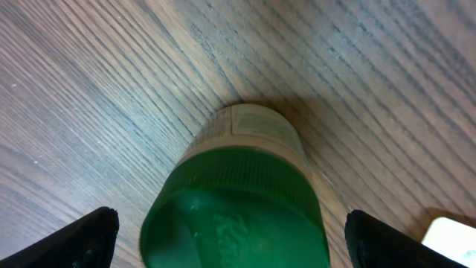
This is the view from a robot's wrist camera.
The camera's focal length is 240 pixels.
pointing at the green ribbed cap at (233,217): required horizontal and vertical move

left by 0.0 inches, up by 0.7 inches

